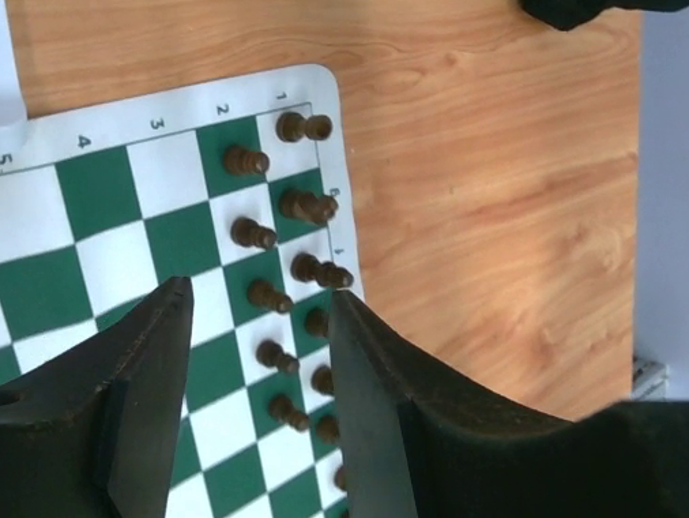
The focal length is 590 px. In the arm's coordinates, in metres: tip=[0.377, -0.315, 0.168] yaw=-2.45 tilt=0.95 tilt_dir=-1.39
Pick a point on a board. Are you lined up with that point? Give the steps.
Board: pixel (11, 247)
Going straight down, the gripper lands at: (82, 237)
Error right in the image ≈ -0.031 m
Error up in the image ≈ -0.003 m
Image right, in the arm's axes = (cos(yaw), sin(yaw)) = (cos(-2.45), sin(-2.45)) = (-0.770, -0.638)
Image up, in the arm's axes = (-sin(yaw), cos(yaw)) = (0.638, -0.770)
Move = error right × image right + error up × image up = -0.031 × (-0.770, -0.638) + (-0.003) × (0.638, -0.770) = (0.022, 0.022) m
Goal = tip + move = (0.377, -0.315) + (0.022, 0.022) = (0.399, -0.293) m
Distance to move = √(0.022² + 0.022²) = 0.031 m
Lined up (within 0.02 m)? 0.031 ≥ 0.02, so no
